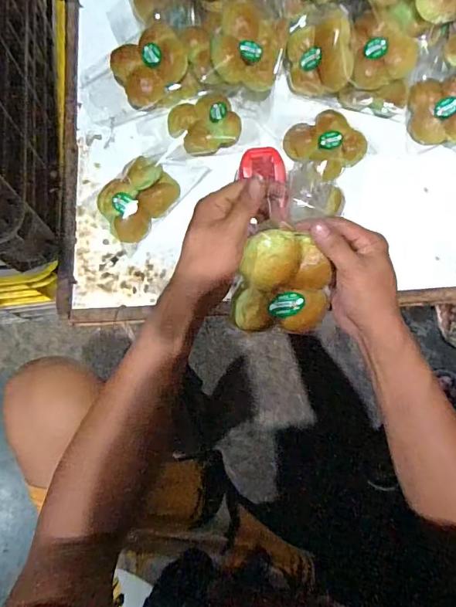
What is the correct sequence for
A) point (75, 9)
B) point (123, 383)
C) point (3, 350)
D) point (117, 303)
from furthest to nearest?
1. point (3, 350)
2. point (75, 9)
3. point (117, 303)
4. point (123, 383)

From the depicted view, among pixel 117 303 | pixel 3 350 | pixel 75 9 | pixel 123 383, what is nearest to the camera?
pixel 123 383

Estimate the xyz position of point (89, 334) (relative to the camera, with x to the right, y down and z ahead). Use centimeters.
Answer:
(-28.9, 6.5, 93.1)

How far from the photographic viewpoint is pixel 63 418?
0.432m

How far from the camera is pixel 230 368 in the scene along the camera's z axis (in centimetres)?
92.4

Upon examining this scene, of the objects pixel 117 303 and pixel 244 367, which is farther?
pixel 244 367

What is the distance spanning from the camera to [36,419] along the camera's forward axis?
0.429 metres

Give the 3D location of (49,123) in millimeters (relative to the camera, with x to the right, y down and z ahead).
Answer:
(-290, -292, 724)

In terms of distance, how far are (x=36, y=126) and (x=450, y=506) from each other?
71.5cm

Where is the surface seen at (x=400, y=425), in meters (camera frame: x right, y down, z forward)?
(0.165, 0.117, 0.427)

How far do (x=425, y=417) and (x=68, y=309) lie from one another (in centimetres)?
50.7

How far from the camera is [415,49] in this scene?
702mm

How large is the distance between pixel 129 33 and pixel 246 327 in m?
0.638

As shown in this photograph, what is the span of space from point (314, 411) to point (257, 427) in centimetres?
11.9

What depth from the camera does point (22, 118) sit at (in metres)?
0.620

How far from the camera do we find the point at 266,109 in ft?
2.477

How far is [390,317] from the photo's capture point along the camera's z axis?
0.408 m

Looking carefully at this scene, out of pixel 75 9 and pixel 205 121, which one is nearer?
pixel 205 121

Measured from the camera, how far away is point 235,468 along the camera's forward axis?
2.868ft

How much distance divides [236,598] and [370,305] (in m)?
0.317

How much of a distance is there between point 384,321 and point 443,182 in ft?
1.399

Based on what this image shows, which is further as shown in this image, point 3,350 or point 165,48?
point 3,350

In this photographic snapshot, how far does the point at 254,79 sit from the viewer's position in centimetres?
69.7
